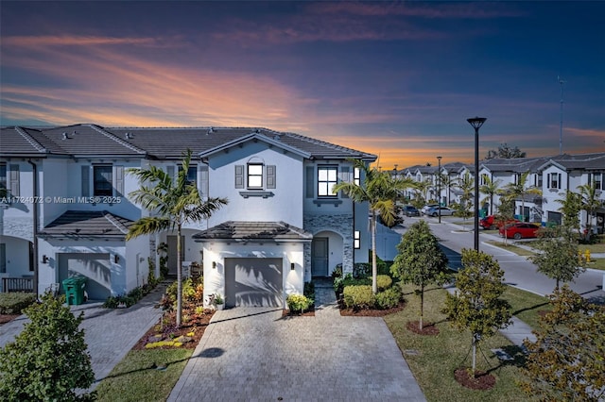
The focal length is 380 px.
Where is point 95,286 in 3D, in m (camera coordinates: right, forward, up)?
(-9.64, 17.77, -3.98)

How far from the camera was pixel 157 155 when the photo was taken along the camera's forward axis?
20672 millimetres

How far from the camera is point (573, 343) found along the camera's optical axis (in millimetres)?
6879

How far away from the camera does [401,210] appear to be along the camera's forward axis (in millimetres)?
53844

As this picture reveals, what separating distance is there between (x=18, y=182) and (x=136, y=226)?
8.09 meters

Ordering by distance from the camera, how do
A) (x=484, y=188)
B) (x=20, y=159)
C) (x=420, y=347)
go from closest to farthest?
(x=420, y=347)
(x=20, y=159)
(x=484, y=188)

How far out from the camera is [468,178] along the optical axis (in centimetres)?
5384

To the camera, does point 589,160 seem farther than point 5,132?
Yes

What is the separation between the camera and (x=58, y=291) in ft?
57.3

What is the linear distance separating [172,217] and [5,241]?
10.4m

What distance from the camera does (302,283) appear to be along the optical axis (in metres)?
16.6

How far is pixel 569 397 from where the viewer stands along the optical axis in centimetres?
637

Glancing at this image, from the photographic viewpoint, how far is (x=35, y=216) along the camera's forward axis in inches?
683

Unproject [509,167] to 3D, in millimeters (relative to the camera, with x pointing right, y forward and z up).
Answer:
(26346, 48750, 4280)

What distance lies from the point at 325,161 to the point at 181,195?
8.45 meters

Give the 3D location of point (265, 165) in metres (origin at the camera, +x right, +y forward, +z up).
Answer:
(-1.81, 18.50, 1.72)

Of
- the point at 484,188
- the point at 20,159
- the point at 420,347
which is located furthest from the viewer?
the point at 484,188

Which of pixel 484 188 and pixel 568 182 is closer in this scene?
pixel 568 182

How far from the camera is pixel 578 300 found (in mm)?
7574

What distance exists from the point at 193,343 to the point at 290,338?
3389 mm

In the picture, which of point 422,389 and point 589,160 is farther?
point 589,160

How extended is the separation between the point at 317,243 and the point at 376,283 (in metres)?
4.87

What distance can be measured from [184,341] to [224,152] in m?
8.90
